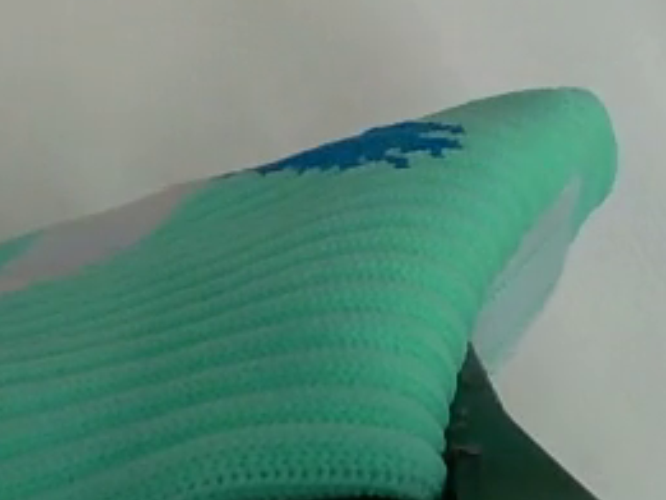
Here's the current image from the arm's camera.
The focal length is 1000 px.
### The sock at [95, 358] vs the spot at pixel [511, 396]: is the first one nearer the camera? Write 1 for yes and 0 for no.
1

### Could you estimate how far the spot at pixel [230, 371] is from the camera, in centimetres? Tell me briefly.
The estimated depth of the spot at pixel [230, 371] from the camera is 9.9 centimetres.

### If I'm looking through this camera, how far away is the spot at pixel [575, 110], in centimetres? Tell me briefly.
In camera coordinates, the spot at pixel [575, 110] has a depth of 14.6 centimetres.

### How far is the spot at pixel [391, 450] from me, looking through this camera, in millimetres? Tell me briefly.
Along the camera's viewing axis, the spot at pixel [391, 450] is 95 millimetres out.

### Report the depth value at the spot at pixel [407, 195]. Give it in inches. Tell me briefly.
Relative to the camera, the spot at pixel [407, 195] sits at a depth of 4.7 inches.

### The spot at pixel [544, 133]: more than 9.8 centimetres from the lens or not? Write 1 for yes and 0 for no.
1

